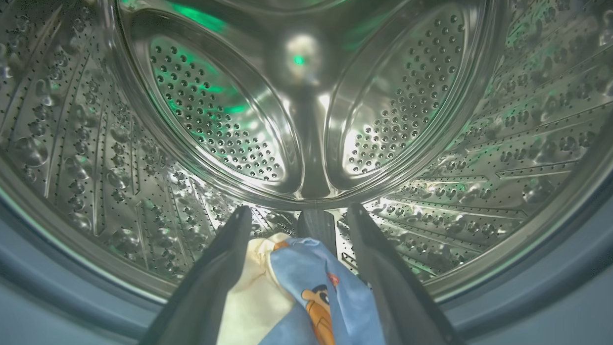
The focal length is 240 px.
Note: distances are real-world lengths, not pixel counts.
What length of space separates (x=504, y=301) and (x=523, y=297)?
1.1 centimetres

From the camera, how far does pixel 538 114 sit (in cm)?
26.0

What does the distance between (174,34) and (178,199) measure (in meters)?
0.231

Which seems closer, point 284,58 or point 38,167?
point 38,167

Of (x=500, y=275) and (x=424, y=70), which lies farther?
(x=424, y=70)

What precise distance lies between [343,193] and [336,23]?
0.890 feet

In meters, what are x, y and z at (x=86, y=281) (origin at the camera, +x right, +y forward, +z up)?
(-0.140, 0.145, -0.069)

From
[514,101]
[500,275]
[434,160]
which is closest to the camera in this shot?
[500,275]

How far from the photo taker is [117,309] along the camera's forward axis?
0.486 ft

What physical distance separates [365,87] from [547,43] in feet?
0.677

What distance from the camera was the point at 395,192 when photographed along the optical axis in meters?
0.419

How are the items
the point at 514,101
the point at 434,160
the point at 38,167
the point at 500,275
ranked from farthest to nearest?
the point at 434,160
the point at 514,101
the point at 38,167
the point at 500,275

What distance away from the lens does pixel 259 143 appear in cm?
42.0

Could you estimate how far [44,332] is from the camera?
0.388ft

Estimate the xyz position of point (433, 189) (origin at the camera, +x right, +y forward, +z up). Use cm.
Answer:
(19.0, 36.2, -2.5)

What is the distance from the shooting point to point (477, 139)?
329 millimetres

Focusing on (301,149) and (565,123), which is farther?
(301,149)

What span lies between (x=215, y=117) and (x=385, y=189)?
314 millimetres

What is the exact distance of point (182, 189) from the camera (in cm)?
37.1

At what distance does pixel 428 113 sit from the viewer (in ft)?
1.290

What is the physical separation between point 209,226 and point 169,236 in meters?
0.058

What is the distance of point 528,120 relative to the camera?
0.882 ft

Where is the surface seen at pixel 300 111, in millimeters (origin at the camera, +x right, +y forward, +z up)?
(-10, 377, 93)
